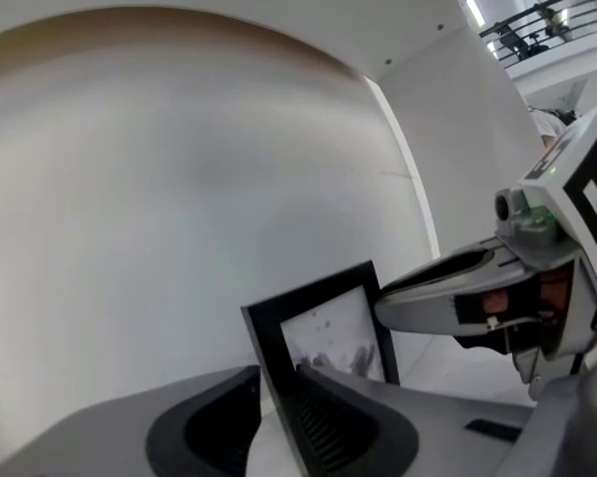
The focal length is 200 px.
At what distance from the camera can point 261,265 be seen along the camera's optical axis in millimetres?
182

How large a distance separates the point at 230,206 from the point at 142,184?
0.266 feet

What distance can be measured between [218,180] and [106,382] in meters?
0.203

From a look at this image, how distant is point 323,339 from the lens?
11.4cm

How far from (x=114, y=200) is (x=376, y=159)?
1.226ft

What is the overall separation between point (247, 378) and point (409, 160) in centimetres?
46.7

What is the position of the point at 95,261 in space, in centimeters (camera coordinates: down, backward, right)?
(1.1, -10.6, -15.5)

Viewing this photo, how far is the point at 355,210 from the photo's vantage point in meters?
0.274

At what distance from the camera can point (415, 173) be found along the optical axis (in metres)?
0.385

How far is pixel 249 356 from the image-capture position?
15.2cm

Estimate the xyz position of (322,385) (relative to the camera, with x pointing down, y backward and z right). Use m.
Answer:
(0.061, -0.068, 0.012)

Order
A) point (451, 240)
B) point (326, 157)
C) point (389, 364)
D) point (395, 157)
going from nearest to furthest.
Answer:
point (389, 364)
point (326, 157)
point (451, 240)
point (395, 157)

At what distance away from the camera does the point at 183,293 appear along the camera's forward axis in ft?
0.453

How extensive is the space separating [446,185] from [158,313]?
1.567 feet

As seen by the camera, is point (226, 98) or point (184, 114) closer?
point (184, 114)

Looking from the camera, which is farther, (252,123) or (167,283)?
(252,123)

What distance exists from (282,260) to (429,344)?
0.243m

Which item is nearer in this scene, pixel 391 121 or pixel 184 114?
pixel 184 114

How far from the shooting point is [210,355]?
0.135m

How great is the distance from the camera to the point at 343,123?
12.41 inches

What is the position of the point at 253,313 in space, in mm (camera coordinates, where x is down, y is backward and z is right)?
(44, -109, -27)

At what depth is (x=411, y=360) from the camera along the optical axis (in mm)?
207

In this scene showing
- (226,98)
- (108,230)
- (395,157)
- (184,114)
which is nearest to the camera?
(108,230)
